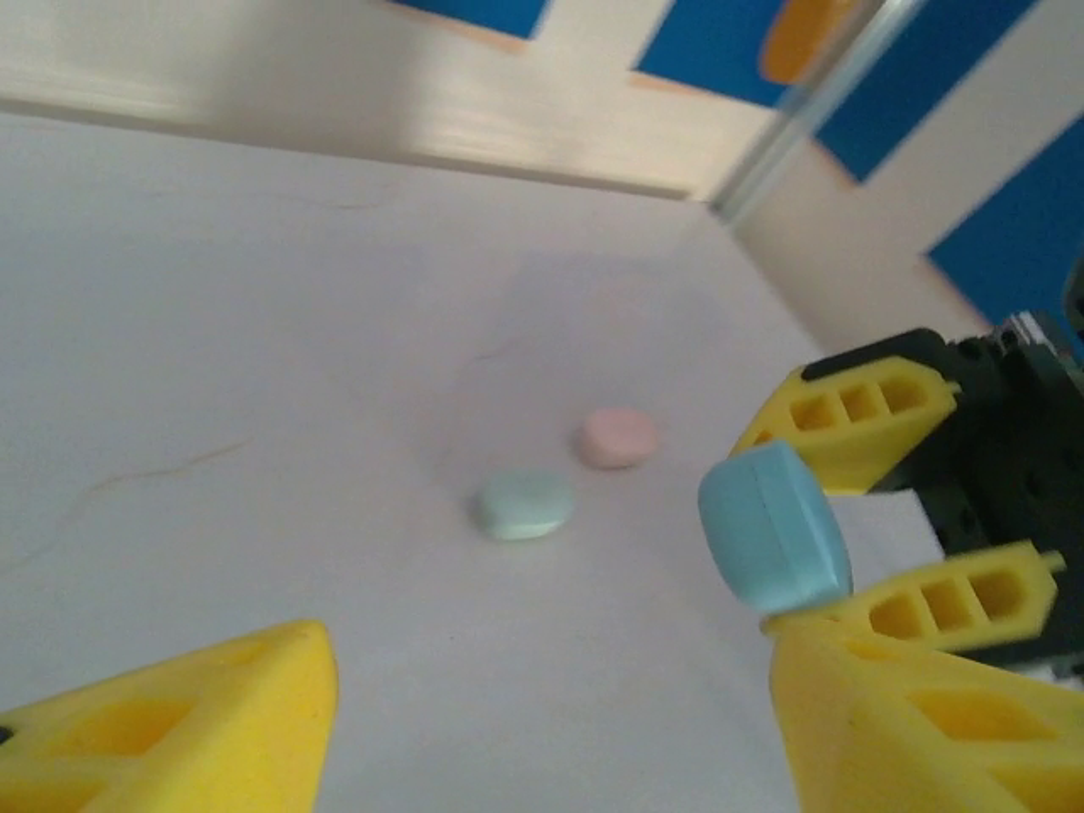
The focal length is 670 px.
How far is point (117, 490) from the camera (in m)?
0.327
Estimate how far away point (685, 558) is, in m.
0.472
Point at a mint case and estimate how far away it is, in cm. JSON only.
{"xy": [527, 502], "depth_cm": 40.9}
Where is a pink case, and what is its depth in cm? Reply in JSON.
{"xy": [619, 437], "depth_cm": 48.2}
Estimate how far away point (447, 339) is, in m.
0.497
